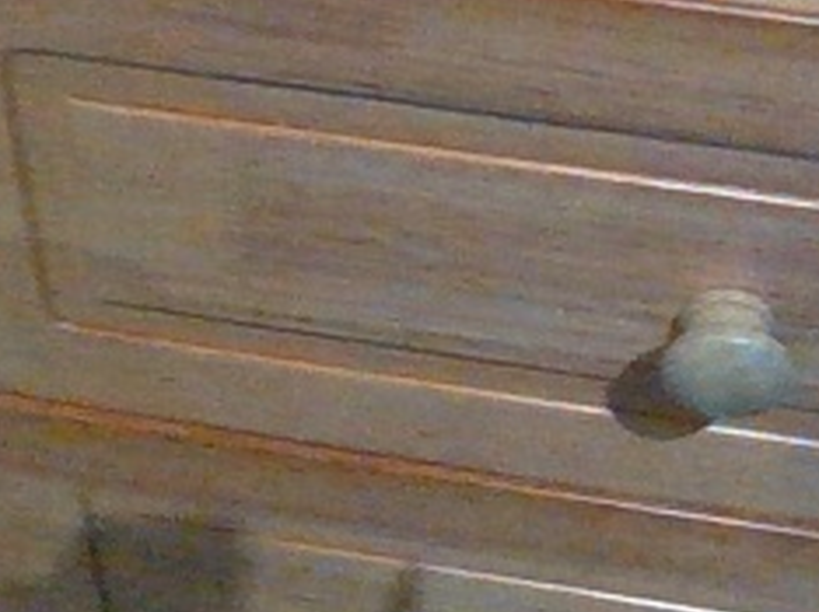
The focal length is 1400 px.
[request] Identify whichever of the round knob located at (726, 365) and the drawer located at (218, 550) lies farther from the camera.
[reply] The drawer
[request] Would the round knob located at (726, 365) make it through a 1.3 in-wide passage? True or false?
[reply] True
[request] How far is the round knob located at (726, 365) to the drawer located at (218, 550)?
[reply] 16.5 cm
